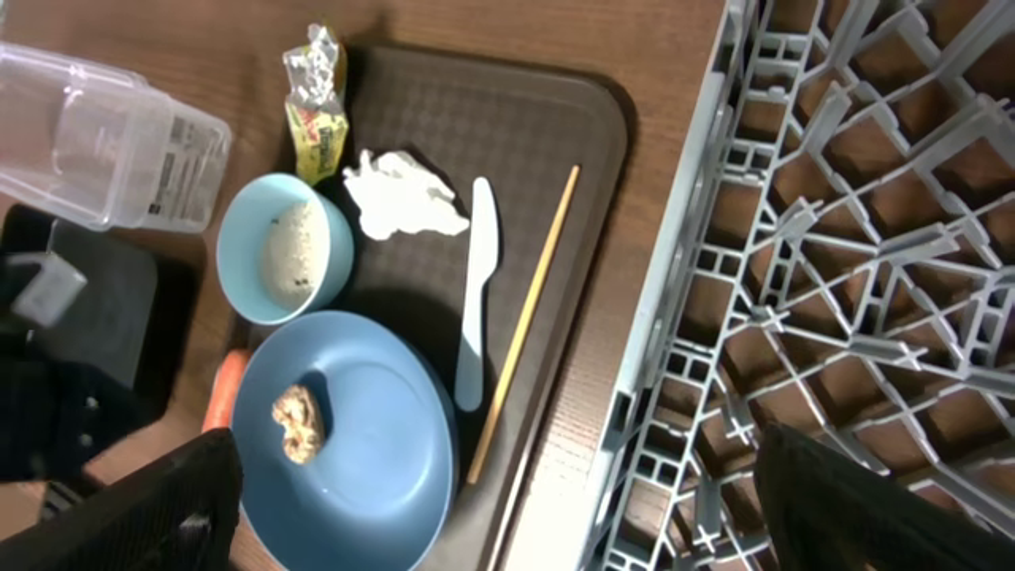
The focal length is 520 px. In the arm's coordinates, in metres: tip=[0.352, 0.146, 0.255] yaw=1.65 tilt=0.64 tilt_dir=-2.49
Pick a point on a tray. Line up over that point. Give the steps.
Tray: at (501, 121)
Where the gripper would land: (632, 386)
Error right in the image ≈ -0.105 m
Error up in the image ≈ 0.183 m
Image right, in the arm's axes = (cos(yaw), sin(yaw)) = (cos(1.65), sin(1.65)) = (-0.079, 0.997)
Image up, in the arm's axes = (-sin(yaw), cos(yaw)) = (-0.997, -0.079)
Move = error right · image right + error up · image up = -0.105 · (-0.079, 0.997) + 0.183 · (-0.997, -0.079) = (-0.174, -0.119) m
Target = tip + move = (0.352, 0.146) + (-0.174, -0.119) = (0.178, 0.027) m
Distance to move = √((-0.174)² + (-0.119)²) = 0.211 m
Already lined up (within 0.02 m)? 0.211 ≥ 0.02, so no
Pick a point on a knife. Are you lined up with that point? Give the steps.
Knife: at (484, 238)
Where the gripper would land: (632, 386)
Error right in the image ≈ -0.117 m
Error up in the image ≈ 0.094 m
Image right, in the arm's axes = (cos(yaw), sin(yaw)) = (cos(1.65), sin(1.65)) = (-0.079, 0.997)
Image up, in the arm's axes = (-sin(yaw), cos(yaw)) = (-0.997, -0.079)
Move = error right · image right + error up · image up = -0.117 · (-0.079, 0.997) + 0.094 · (-0.997, -0.079) = (-0.084, -0.124) m
Target = tip + move = (0.352, 0.146) + (-0.084, -0.124) = (0.268, 0.022) m
Distance to move = √((-0.084)² + (-0.124)²) = 0.150 m
Lined up (within 0.02 m)? 0.150 ≥ 0.02, so no
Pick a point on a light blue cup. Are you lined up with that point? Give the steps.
Light blue cup: at (273, 192)
Where the gripper would land: (632, 386)
Error right in the image ≈ -0.294 m
Error up in the image ≈ 0.139 m
Image right, in the arm's axes = (cos(yaw), sin(yaw)) = (cos(1.65), sin(1.65)) = (-0.079, 0.997)
Image up, in the arm's axes = (-sin(yaw), cos(yaw)) = (-0.997, -0.079)
Move = error right · image right + error up · image up = -0.294 · (-0.079, 0.997) + 0.139 · (-0.997, -0.079) = (-0.115, -0.304) m
Target = tip + move = (0.352, 0.146) + (-0.115, -0.304) = (0.237, -0.158) m
Distance to move = √((-0.115)² + (-0.304)²) = 0.325 m
Lined up (within 0.02 m)? 0.325 ≥ 0.02, so no
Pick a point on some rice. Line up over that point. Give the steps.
Rice: at (294, 256)
Where the gripper would land: (632, 386)
Error right in the image ≈ -0.290 m
Error up in the image ≈ 0.089 m
Image right, in the arm's axes = (cos(yaw), sin(yaw)) = (cos(1.65), sin(1.65)) = (-0.079, 0.997)
Image up, in the arm's axes = (-sin(yaw), cos(yaw)) = (-0.997, -0.079)
Move = error right · image right + error up · image up = -0.290 · (-0.079, 0.997) + 0.089 · (-0.997, -0.079) = (-0.066, -0.296) m
Target = tip + move = (0.352, 0.146) + (-0.066, -0.296) = (0.286, -0.150) m
Distance to move = √((-0.066)² + (-0.296)²) = 0.303 m
Already lined up (within 0.02 m)? 0.303 ≥ 0.02, so no
